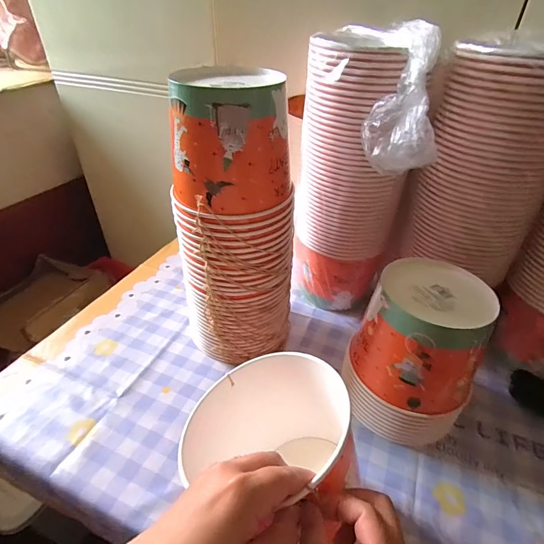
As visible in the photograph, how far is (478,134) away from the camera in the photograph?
0.412 meters

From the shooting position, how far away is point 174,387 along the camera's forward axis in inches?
20.49

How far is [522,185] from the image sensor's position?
41.9 cm

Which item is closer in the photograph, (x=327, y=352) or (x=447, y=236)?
(x=447, y=236)

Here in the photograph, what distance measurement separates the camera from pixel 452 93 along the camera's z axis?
42.4cm

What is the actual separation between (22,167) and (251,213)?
3.194ft

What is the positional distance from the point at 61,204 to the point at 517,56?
3.914 feet

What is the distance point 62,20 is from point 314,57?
872 millimetres

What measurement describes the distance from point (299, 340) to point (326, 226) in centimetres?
20.3

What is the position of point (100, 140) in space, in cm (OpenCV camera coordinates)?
(-51.8, -39.9, 104.9)

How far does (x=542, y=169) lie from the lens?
41.1 cm

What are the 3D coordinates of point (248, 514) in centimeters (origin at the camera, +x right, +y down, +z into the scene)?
(-1.5, 15.1, 21.5)

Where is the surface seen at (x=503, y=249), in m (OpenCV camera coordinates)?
(0.324, -0.031, 0.484)

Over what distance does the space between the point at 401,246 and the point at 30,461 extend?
62.3 centimetres

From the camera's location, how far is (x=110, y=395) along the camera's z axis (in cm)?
50.5

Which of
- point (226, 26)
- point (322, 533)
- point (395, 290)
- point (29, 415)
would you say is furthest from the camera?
point (226, 26)

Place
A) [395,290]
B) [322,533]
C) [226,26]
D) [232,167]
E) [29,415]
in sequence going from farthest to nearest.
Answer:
[226,26], [29,415], [395,290], [232,167], [322,533]

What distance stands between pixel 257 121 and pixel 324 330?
0.386 meters

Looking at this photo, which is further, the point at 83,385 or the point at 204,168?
the point at 83,385

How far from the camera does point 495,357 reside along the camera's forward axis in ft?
1.875

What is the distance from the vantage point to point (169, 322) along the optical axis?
63.0cm

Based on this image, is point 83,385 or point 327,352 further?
point 327,352

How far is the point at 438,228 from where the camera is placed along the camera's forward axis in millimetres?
497
